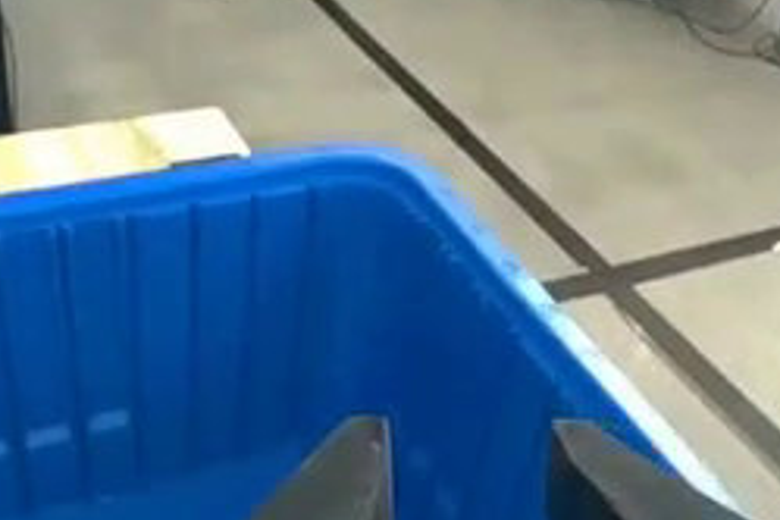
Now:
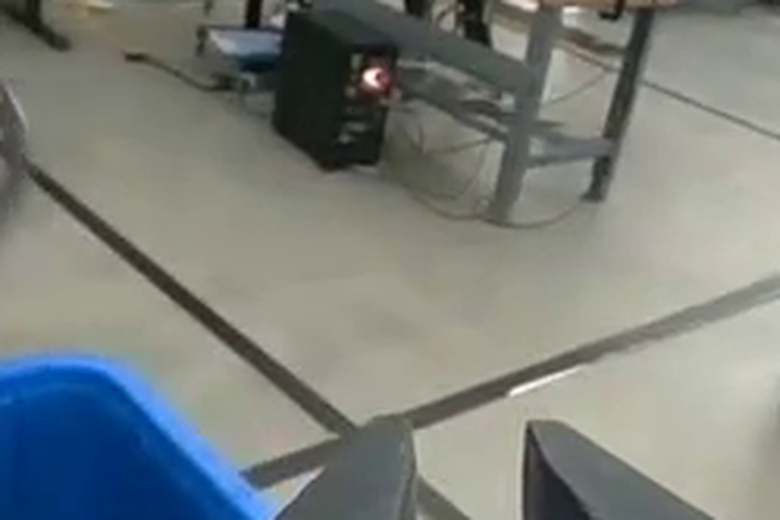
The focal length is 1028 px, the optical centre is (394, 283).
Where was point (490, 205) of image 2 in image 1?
[775, 43]
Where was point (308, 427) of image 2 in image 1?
[562, 259]
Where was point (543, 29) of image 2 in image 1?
out of view
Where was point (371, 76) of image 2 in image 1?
out of view
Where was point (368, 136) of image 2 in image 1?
out of view
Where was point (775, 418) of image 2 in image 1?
out of view
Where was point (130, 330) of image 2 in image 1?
[387, 145]
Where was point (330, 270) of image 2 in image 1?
[593, 101]
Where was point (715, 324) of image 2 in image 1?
out of view
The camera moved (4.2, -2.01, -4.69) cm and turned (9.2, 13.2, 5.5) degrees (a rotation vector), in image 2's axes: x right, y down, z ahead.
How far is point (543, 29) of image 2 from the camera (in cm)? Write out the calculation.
Match in image 1: out of view, so can't triangulate
Depth by eye ~ 339.0 cm
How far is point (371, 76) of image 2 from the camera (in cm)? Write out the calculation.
Match in image 1: out of view, so can't triangulate
Depth by eye ~ 367.7 cm
